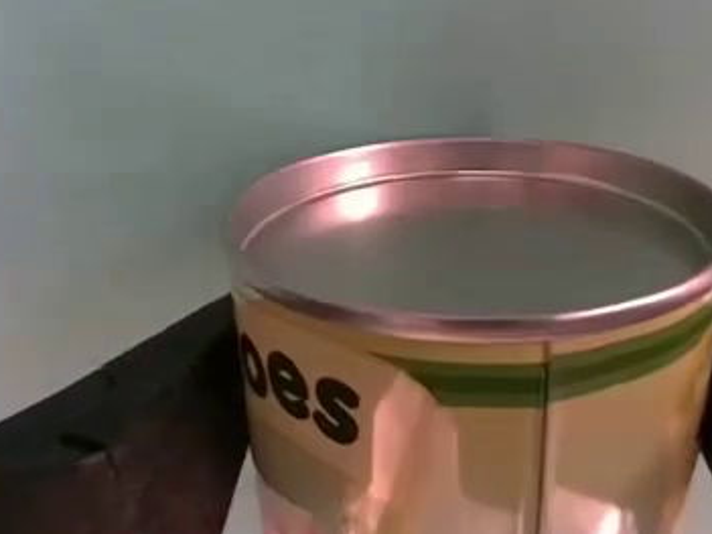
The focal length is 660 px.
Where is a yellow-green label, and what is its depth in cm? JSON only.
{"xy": [475, 364], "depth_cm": 6.6}
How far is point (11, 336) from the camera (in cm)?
12.7
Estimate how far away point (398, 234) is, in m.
0.104
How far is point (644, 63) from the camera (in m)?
0.136
